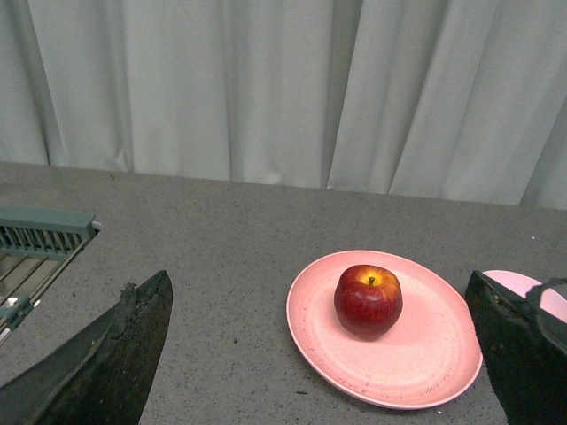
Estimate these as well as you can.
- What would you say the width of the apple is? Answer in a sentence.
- It's about 75 mm across.
